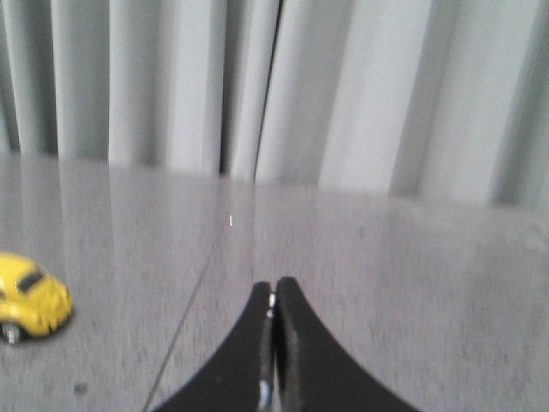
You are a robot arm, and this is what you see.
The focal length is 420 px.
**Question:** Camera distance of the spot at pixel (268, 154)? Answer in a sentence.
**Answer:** It's about 68.1 cm away.

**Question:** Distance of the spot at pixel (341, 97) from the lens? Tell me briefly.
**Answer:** 66.6 cm or so.

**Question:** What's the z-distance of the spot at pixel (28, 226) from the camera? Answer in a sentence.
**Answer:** The spot at pixel (28, 226) sits about 44.3 cm away.

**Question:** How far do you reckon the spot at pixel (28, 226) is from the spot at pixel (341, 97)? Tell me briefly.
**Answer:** About 46.5 cm apart.

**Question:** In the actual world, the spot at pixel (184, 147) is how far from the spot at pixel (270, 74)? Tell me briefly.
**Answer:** Just about 18.7 cm.

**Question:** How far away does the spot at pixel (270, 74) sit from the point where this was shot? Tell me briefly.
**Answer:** 65.2 cm, roughly.

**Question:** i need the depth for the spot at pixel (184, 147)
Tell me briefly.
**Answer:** Roughly 70.6 cm.

